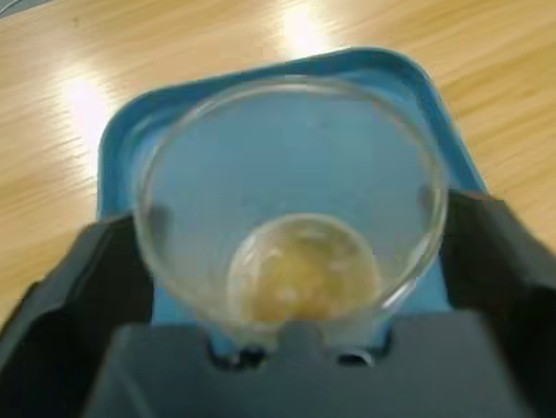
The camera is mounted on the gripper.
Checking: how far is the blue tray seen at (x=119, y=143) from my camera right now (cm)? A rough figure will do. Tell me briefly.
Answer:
The blue tray seen at (x=119, y=143) lies at roughly 22 cm from the camera.
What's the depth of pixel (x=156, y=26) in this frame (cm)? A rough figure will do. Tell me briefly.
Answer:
Seen from the camera, pixel (x=156, y=26) lies at a depth of 27 cm.
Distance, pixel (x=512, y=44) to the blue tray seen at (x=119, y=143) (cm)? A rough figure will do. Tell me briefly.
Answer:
The distance of pixel (x=512, y=44) from the blue tray seen at (x=119, y=143) is about 22 cm.
